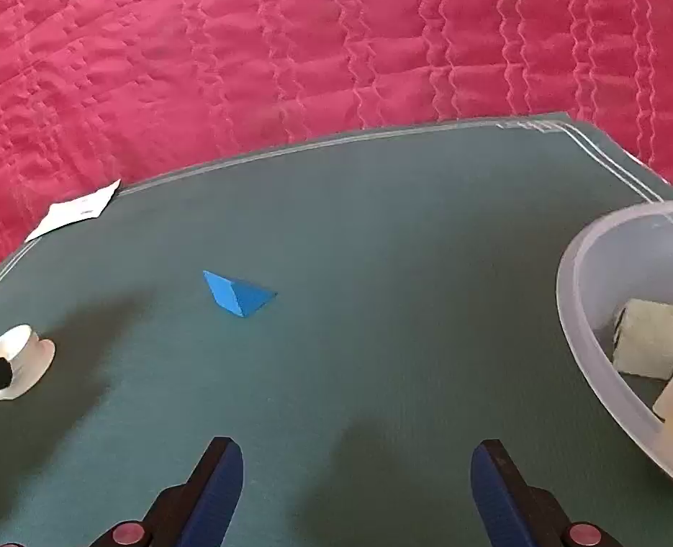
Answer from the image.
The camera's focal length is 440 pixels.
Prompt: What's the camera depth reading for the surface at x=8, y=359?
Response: roughly 23.7 cm

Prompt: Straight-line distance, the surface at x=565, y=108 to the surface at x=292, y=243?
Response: roughly 43.7 cm

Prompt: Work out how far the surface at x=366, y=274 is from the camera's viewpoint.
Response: roughly 27.4 cm

